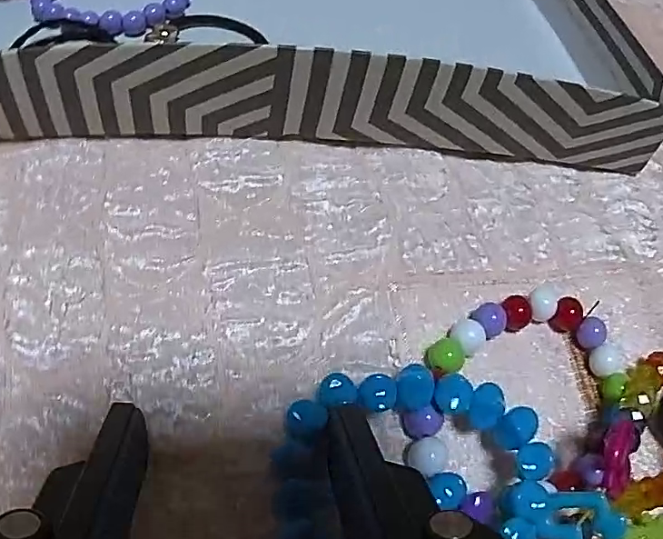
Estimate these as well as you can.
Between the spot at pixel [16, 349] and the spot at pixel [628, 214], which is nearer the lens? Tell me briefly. Closer: the spot at pixel [16, 349]
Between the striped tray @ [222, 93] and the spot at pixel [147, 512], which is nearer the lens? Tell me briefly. Closer: the spot at pixel [147, 512]
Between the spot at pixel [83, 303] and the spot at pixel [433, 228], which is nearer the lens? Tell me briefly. Closer: the spot at pixel [83, 303]
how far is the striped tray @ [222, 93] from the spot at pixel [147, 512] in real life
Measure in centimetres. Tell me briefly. Roughly 11.3 cm in a straight line.
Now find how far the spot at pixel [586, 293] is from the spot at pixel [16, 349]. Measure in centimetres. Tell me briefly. roughly 16.6 cm
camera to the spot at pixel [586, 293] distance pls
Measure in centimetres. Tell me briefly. Roughly 16.5 cm from the viewpoint.
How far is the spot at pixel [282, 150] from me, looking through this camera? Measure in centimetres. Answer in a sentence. The depth is 17.2 cm.
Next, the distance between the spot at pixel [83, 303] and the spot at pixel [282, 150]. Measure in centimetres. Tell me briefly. Close to 7.7 cm.
